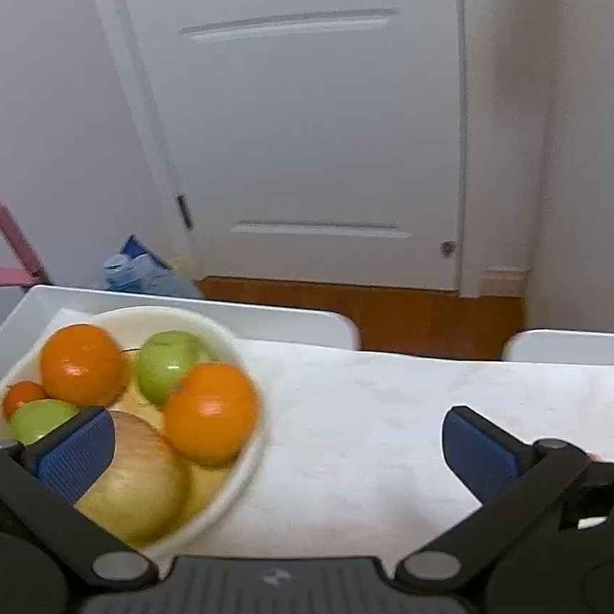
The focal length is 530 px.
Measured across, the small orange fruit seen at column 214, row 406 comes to 2.2 inches.
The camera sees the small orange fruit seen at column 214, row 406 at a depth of 10.7 inches.
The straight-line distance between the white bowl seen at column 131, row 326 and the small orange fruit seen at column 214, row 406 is 5.6 inches.
